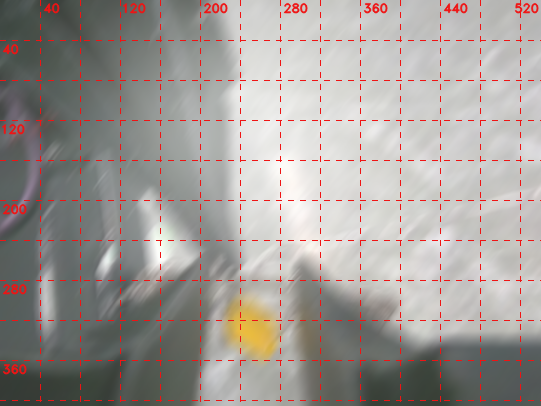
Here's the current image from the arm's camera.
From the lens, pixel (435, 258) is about forty-two centimetres away.
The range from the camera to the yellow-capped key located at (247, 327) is twenty centimetres.
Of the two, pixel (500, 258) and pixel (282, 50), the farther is pixel (282, 50).
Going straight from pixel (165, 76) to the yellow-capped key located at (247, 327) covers twelve centimetres.
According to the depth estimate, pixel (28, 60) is twelve centimetres from the camera.
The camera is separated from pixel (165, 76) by thirteen centimetres.
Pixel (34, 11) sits eleven centimetres from the camera.
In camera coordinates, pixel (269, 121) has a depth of forty-nine centimetres.
